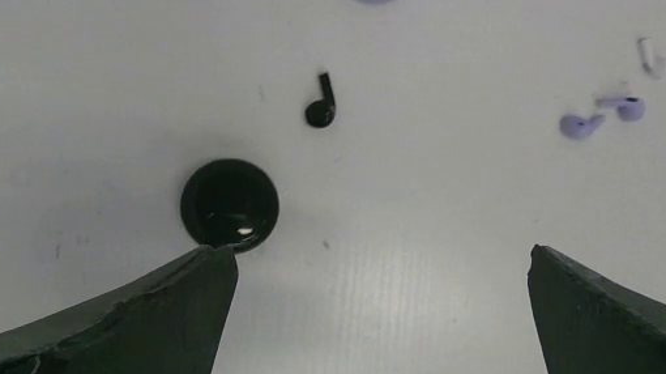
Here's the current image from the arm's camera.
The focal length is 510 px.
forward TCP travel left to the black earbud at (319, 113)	13.4 cm.
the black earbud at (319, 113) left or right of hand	Left.
